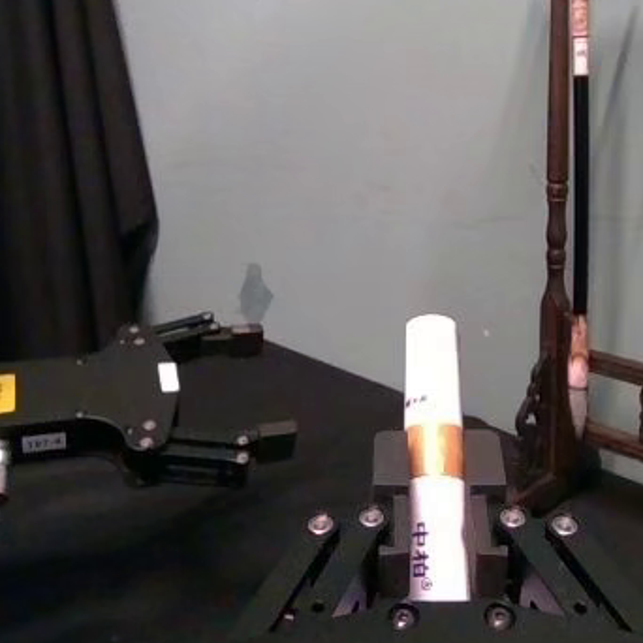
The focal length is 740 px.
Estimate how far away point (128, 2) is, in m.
0.923
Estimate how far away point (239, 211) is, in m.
0.811
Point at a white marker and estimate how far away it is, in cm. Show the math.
Location: (433, 356)
Edge pixels: (409, 458), (462, 457)
Size in the image = sqrt((462 - 409)**2 + (458 - 457)**2) = 53 px
True size ~ 1.1 cm
Distance from the camera = focal length * true size / size in the image = 740 * 1.1 / 53 = 15.4 cm
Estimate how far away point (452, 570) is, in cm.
14.1
